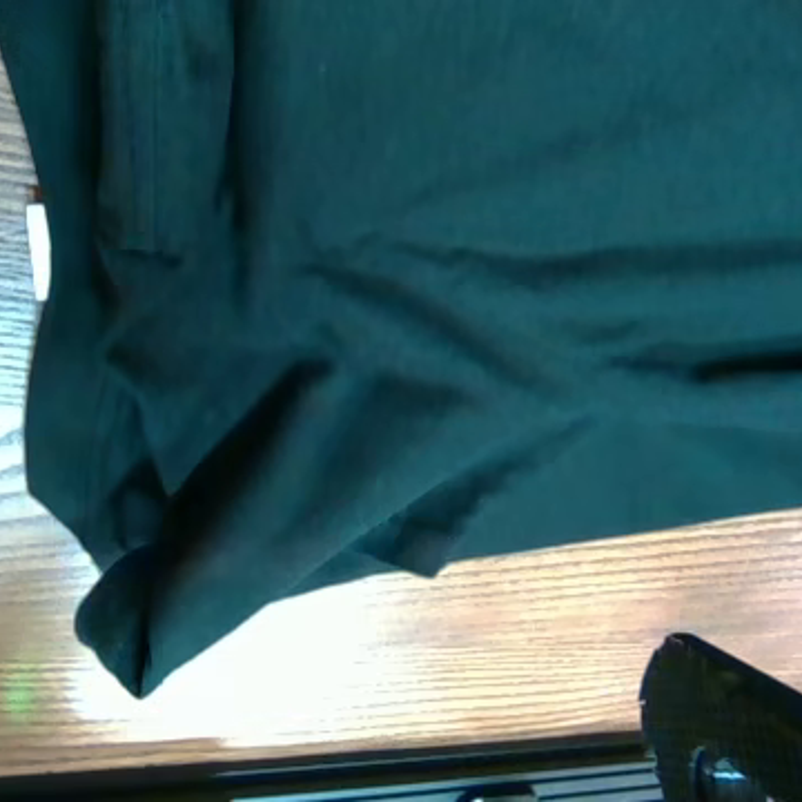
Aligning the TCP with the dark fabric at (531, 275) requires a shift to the right.
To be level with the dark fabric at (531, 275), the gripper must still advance 141 millimetres.
